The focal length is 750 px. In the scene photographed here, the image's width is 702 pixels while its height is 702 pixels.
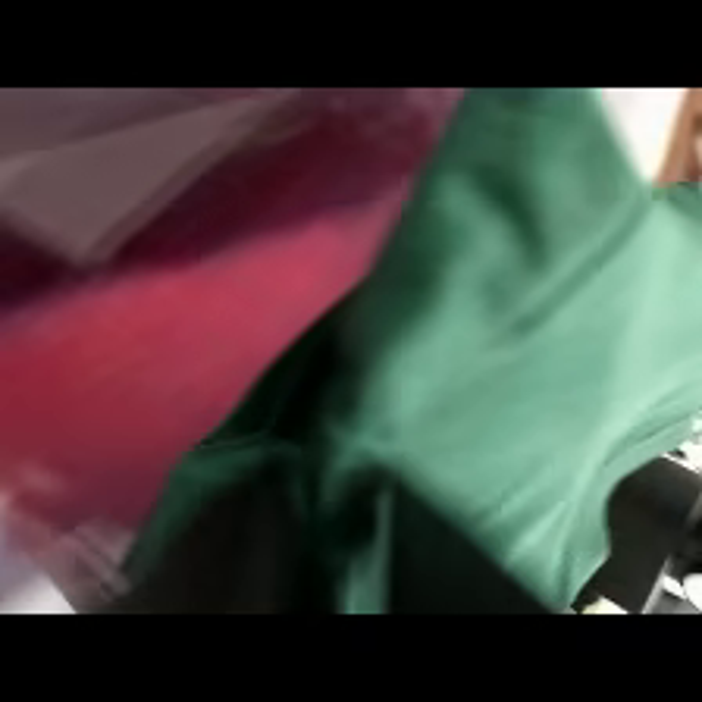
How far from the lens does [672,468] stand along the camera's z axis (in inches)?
24.76

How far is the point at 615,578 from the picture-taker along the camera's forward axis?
2.114ft

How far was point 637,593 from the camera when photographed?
63.4 centimetres

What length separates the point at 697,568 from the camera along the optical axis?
0.601m

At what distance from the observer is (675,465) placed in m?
0.636
